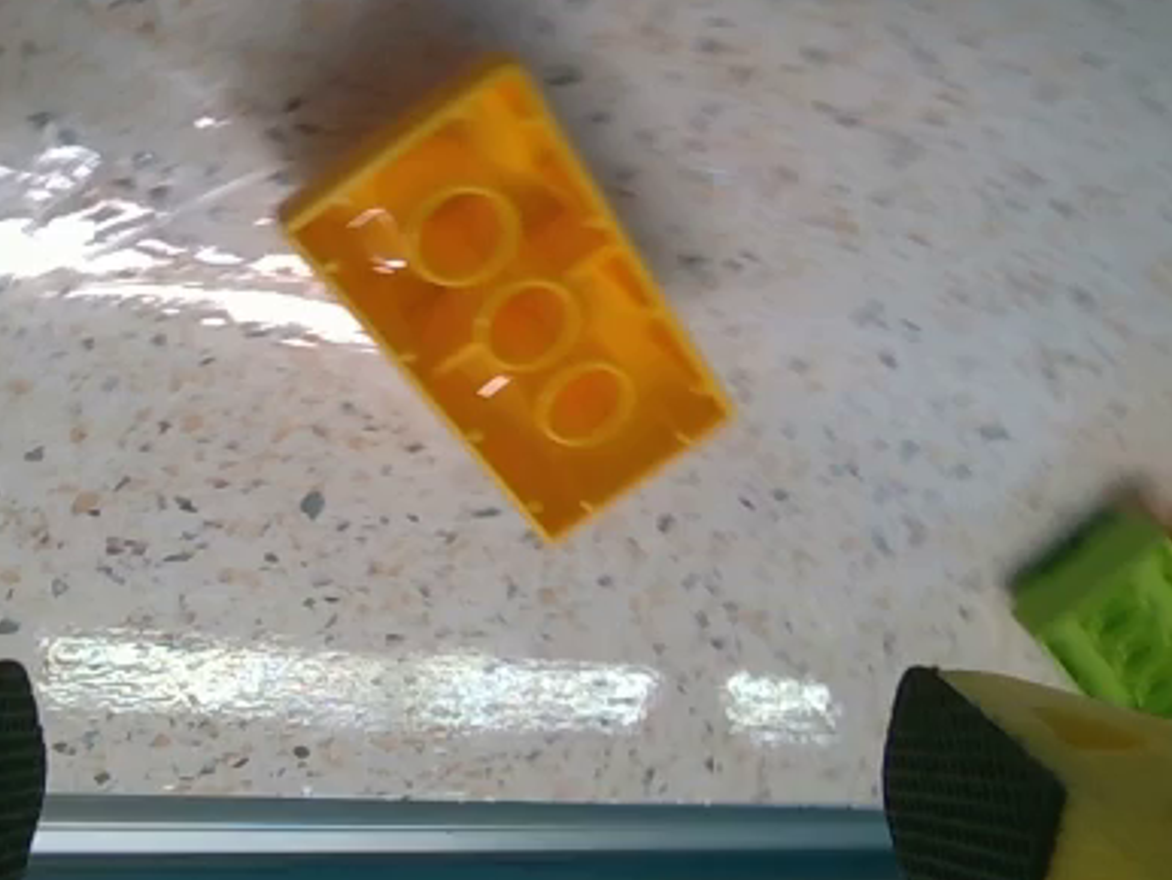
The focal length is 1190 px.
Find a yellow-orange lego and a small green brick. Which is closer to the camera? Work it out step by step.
Yellow-orange lego: at (463, 235), depth ≈ 13.7 cm
Small green brick: at (1118, 611), depth ≈ 23.3 cm
Compare the depths: 13.7 < 23.3
Closer: yellow-orange lego
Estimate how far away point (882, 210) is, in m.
0.179
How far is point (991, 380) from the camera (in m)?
0.206
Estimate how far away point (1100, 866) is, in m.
0.064
